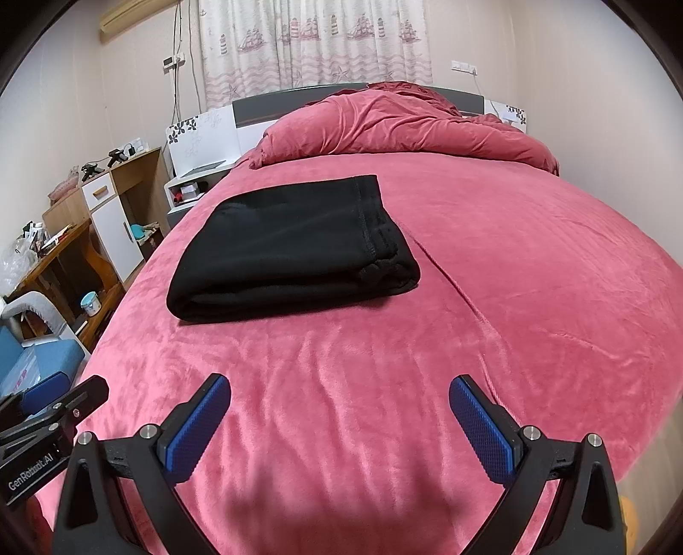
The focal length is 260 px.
Tell me the distance from the camera to the spot at pixel (242, 104). 133.6 centimeters
In this picture, how far from the camera is the spot at pixel (485, 238)? 39.9 centimeters
please estimate depth for the spot at pixel (478, 97) 144.3 centimeters
Range to the spot at pixel (353, 105)? 98.8 centimeters
closer one? the spot at pixel (254, 398) / the spot at pixel (318, 161) the spot at pixel (254, 398)
Range to the spot at pixel (560, 245)? 38.1 centimeters
I need the actual distance from the spot at pixel (353, 105) to the spot at pixel (242, 104), not the on-screen one. 89.7 centimeters
